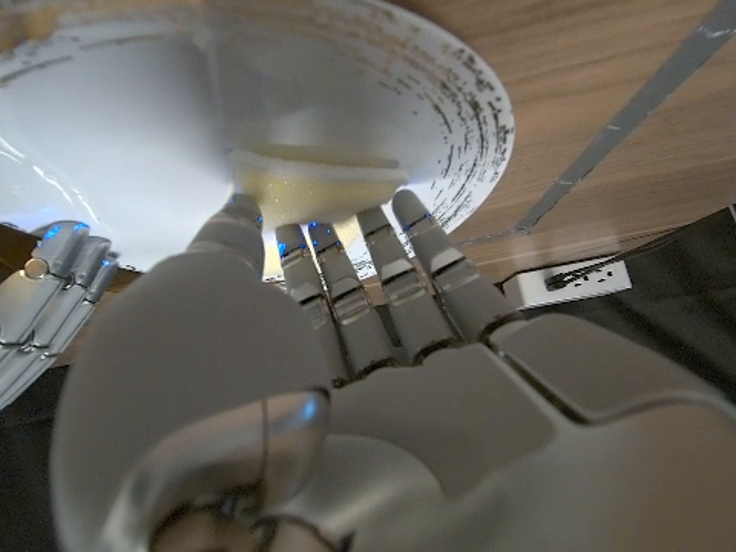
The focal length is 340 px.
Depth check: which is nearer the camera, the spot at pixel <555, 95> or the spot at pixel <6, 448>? The spot at pixel <555, 95>.
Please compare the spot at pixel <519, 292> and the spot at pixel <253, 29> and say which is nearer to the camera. The spot at pixel <253, 29>.
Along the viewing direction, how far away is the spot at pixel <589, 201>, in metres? 0.284 meters.
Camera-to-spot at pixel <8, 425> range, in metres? 0.628 meters.
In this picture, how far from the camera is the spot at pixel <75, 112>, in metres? 0.090 meters.
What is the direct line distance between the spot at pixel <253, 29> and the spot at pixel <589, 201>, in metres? 0.281 meters.
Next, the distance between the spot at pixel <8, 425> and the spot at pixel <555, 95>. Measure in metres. 1.013 meters.
